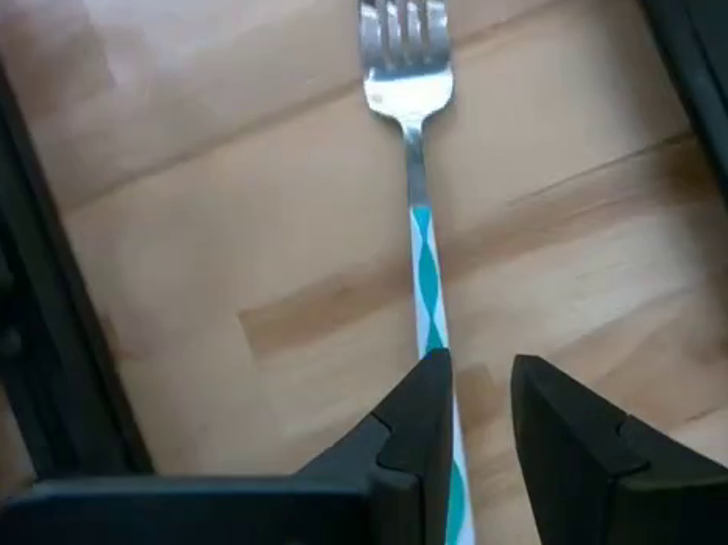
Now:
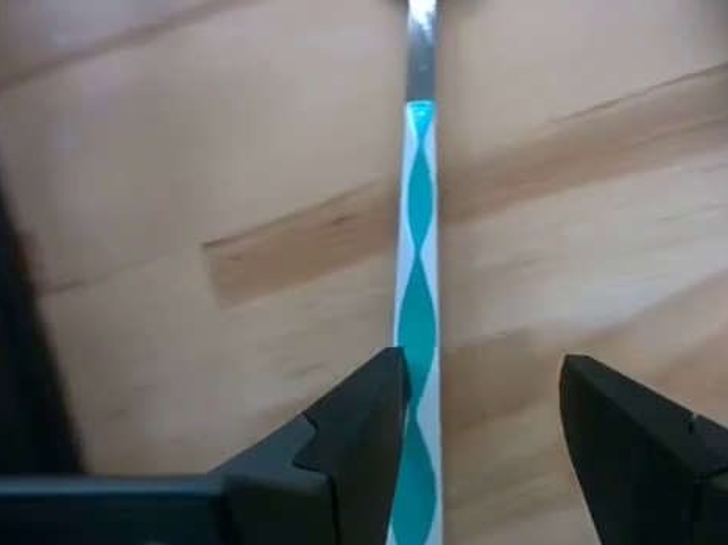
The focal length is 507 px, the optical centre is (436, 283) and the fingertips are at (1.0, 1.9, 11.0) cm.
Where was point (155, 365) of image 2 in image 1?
[208, 408]
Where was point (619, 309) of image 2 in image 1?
[552, 344]
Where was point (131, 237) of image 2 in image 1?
[185, 312]
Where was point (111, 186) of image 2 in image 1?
[168, 274]
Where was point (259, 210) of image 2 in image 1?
[280, 286]
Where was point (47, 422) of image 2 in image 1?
[130, 458]
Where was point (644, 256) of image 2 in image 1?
[570, 303]
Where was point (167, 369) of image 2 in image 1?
[217, 411]
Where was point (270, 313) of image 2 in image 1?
[293, 363]
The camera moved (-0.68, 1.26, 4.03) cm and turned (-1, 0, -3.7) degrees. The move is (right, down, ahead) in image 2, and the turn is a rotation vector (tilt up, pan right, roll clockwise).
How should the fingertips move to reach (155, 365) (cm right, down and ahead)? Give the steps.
Match in image 1: (208, 408)
Lens distortion: small
Corrected for the turn = (208, 408) rotated by (1, 0, 3.7) degrees = (202, 384)
Disparity in x = 202 - 155 = 47 px
Pixels from centre = 202 - 436 = -234 px
Depth = (focal length · move right - pixels from centre · move ahead) / disparity = (507 · (-0.68) - (-234) · 4.03) / 47 = (-344.76 - (-943.02)) / 47 = 598.26 / 47 = 12.7 cm
Right of the camera = (x - centre x) · depth / focal length = (155 - 436) · 12.7 / 507 = -7.0 cm
Down from the camera = (y - centre y) · depth / focal length = (365 - 283) · 12.7 / 507 = 2.1 cm
From the fingertips = (right, down, depth) - fingertips = (-7.0, 2.1, 12.7) - (1.0, 1.9, 11.0) = (-8.0, 0.2, 1.7) cm
Between the fingers? no
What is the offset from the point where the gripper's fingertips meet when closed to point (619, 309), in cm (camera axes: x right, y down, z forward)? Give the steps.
Match in image 1: (552, 344)
Lens distortion: small
Corrected for the turn = (552, 344) rotated by (1, 0, 3.7) degrees = (548, 342)
Disparity in x = 548 - 619 = -71 px
Pixels from centre = 548 - 436 = 112 px
Depth = (focal length · move right - pixels from centre · move ahead) / disparity = (507 · (-0.68) - 112 · 4.03) / (-71) = (-344.76 - 451.36) / (-71) = -796.12 / (-71) = 11.2 cm
Right of the camera = (x - centre x) · depth / focal length = (619 - 436) · 11.2 / 507 = 4.0 cm
Down from the camera = (y - centre y) · depth / focal length = (309 - 283) · 11.2 / 507 = 0.6 cm
From the fingertips = (right, down, depth) - fingertips = (4.0, 0.6, 11.2) - (1.0, 1.9, 11.0) = (3.0, -1.3, 0.2) cm
Between the fingers? maybe
